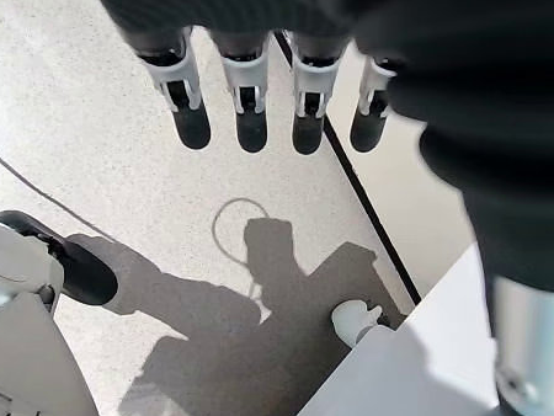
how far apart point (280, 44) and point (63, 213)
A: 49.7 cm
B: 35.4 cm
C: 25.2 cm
A
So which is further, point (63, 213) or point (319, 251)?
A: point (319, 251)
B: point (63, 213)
A
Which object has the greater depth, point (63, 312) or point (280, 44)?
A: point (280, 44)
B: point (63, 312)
A
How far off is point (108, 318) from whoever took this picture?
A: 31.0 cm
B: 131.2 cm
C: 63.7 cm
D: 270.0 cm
C
